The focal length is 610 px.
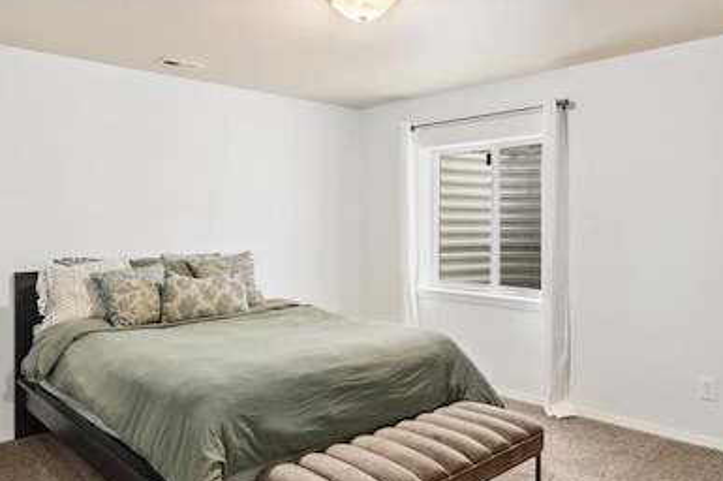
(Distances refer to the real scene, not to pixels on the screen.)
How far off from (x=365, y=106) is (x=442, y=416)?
3.39 m

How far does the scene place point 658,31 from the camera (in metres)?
3.38

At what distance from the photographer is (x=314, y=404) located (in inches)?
93.7

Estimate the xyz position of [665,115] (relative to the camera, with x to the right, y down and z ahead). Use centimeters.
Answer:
(181, -75, 373)

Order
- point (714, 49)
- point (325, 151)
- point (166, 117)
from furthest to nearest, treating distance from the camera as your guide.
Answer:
point (325, 151) > point (166, 117) > point (714, 49)

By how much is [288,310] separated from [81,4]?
2070 millimetres

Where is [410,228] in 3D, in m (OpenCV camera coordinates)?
(0.39, -0.10, 5.06)

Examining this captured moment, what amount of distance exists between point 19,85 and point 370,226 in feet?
9.97

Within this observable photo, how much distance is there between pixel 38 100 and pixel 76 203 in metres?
0.66

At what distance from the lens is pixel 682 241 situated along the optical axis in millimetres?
3689

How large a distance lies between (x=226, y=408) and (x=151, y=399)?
14.7 inches

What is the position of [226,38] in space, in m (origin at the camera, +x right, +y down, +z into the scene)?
(-0.77, -1.14, 3.38)

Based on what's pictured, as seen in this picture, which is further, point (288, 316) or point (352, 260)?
point (352, 260)

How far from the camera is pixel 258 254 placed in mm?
4843

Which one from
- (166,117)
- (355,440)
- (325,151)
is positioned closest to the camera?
(355,440)

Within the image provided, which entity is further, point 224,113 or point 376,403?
point 224,113

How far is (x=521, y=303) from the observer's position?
14.7 ft

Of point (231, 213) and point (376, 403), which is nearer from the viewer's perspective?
point (376, 403)

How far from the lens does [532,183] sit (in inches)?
185

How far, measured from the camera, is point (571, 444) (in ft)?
11.8

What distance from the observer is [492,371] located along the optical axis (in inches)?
185

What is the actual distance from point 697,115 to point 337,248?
2.94m

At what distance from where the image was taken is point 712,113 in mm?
3542
